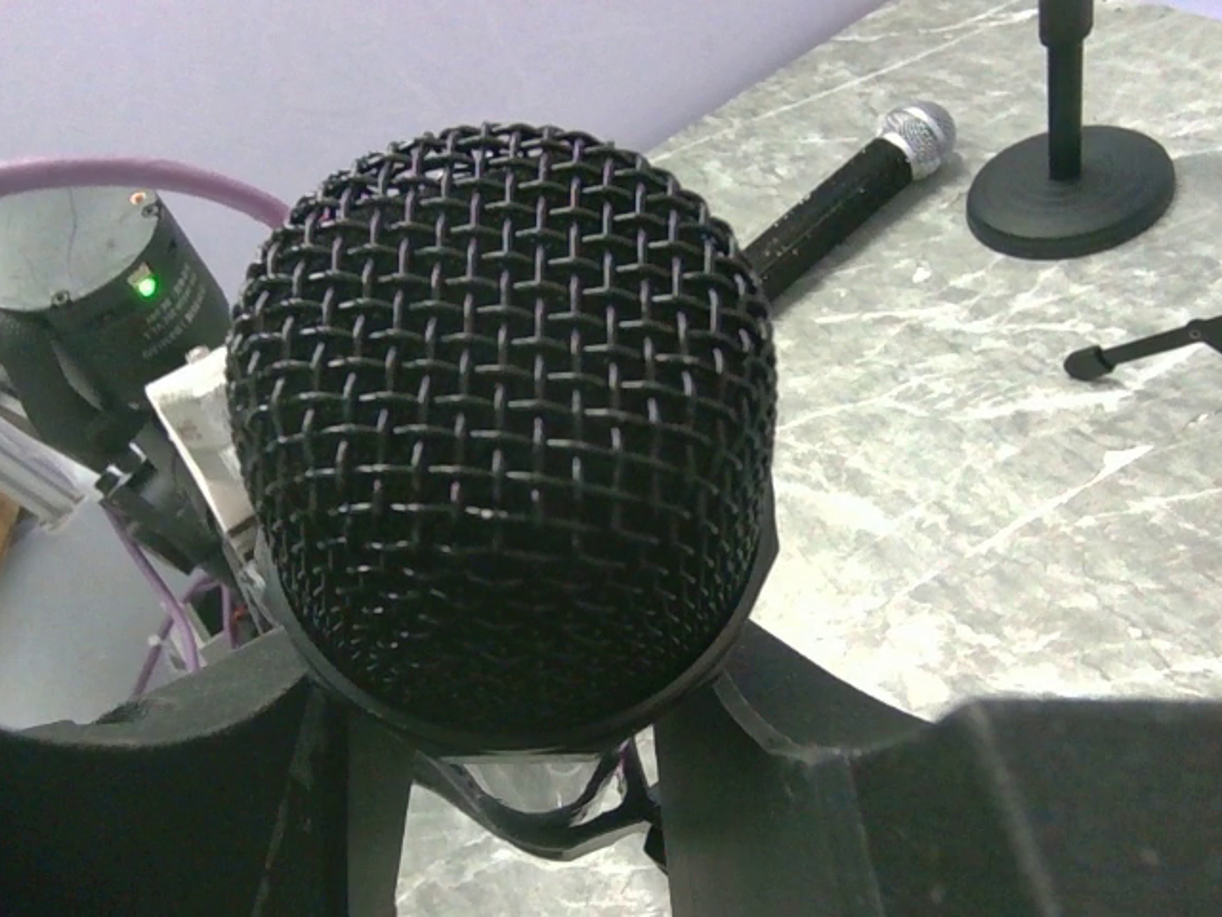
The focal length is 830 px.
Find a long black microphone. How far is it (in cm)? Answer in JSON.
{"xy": [503, 344], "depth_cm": 6.9}
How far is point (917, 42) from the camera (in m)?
0.684
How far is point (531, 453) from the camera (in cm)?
6.6
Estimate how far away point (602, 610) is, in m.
0.072
